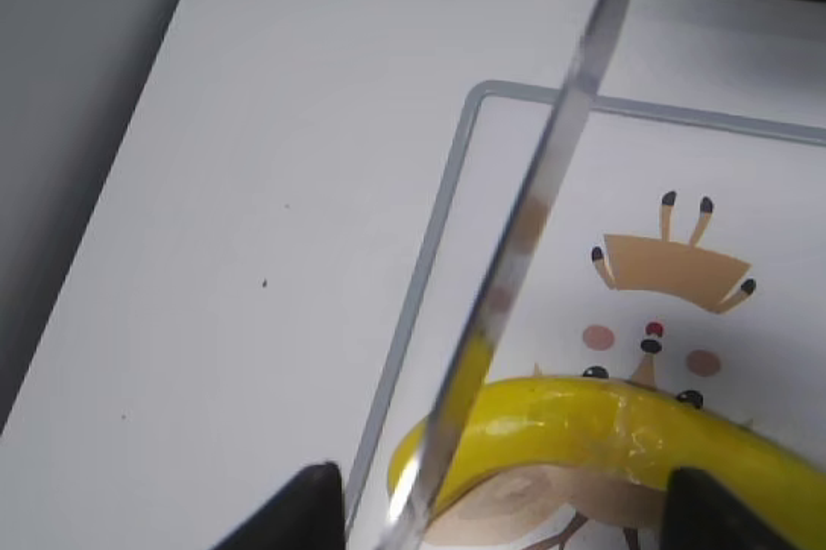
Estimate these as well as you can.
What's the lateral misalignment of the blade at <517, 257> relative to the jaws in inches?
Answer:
The arm's lateral step to align the jaws with the blade at <517, 257> is 0.3 inches right.
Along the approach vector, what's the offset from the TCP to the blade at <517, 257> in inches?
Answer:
Ignoring sideways offset, the blade at <517, 257> is ahead of the fingertips along the tool axis by 7.8 inches.
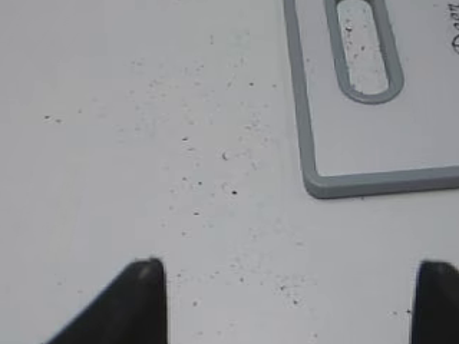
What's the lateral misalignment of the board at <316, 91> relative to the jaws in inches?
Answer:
The arm's lateral step to align the jaws with the board at <316, 91> is 0.8 inches right.
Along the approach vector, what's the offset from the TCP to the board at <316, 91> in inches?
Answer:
Ignoring sideways offset, the board at <316, 91> is ahead of the fingertips along the tool axis by 11.9 inches.
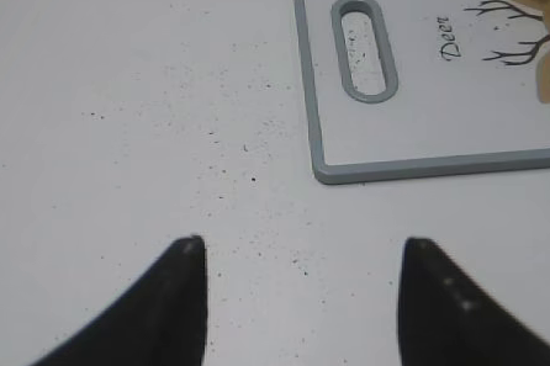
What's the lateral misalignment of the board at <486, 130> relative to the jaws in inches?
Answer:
The arm's lateral step to align the jaws with the board at <486, 130> is 4.8 inches right.
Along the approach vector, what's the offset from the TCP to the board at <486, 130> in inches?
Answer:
Ignoring sideways offset, the board at <486, 130> is ahead of the fingertips along the tool axis by 10.5 inches.
